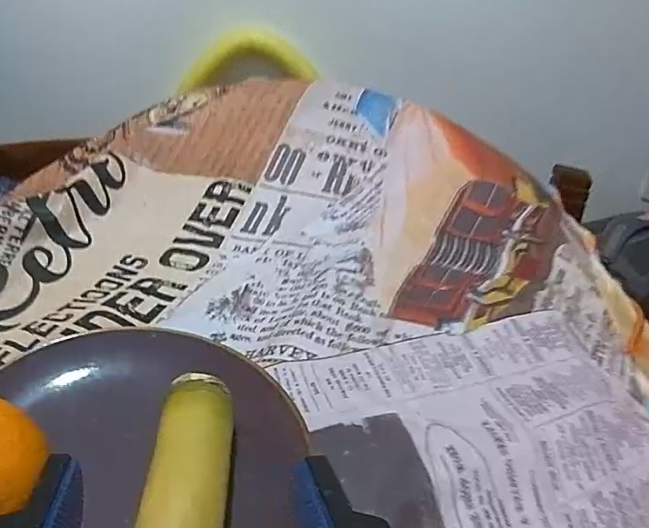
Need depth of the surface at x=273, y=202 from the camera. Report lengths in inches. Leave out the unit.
19.4
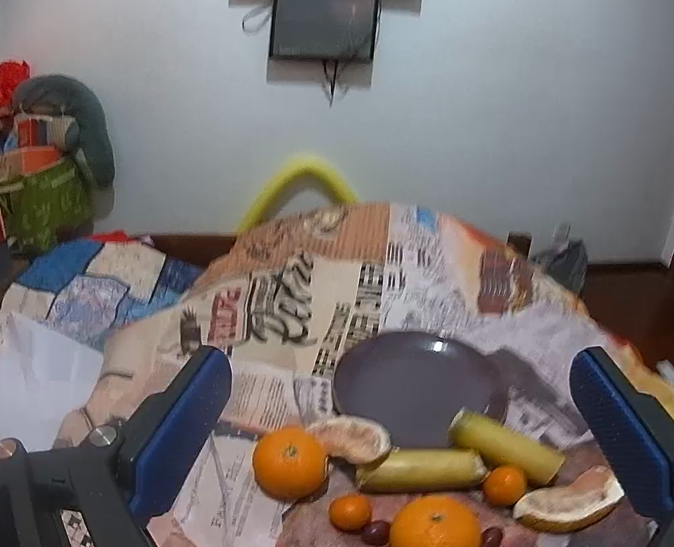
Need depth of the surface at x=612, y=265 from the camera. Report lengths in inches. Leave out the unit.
76.7
